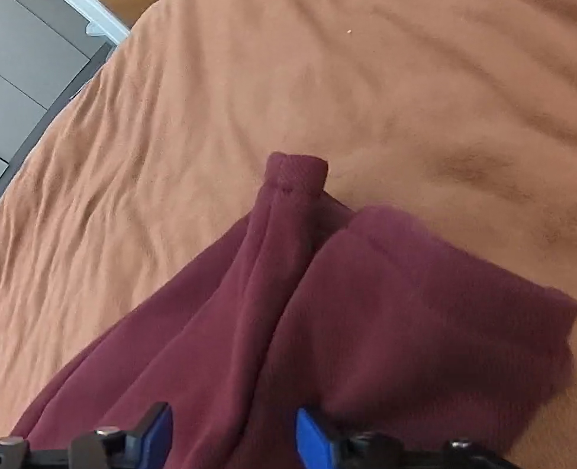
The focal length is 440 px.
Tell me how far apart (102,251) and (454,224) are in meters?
0.244

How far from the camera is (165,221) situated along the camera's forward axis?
0.282 metres

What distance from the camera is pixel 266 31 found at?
0.316m

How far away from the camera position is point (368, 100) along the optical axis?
0.763ft

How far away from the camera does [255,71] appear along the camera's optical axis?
11.89 inches

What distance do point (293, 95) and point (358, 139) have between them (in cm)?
6.6

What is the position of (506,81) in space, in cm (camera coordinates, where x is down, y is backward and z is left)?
(-7.7, -18.6, -10.6)

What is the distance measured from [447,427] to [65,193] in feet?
1.232

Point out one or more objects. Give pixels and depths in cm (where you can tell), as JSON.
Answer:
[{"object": "bedspread", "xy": [419, 57], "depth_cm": 22.5}, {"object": "pants", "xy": [241, 336]}]

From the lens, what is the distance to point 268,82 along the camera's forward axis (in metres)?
0.288

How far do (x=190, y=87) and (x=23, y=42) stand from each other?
8.263 feet

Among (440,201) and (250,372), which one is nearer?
(250,372)

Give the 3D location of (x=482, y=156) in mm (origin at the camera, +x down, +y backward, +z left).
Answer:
(-37, -180, -86)

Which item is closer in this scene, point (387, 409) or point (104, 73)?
point (387, 409)

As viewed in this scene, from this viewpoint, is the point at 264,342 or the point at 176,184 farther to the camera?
the point at 176,184

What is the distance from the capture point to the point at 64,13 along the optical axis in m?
2.176

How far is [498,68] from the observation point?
190mm

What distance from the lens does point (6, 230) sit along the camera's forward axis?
388 millimetres
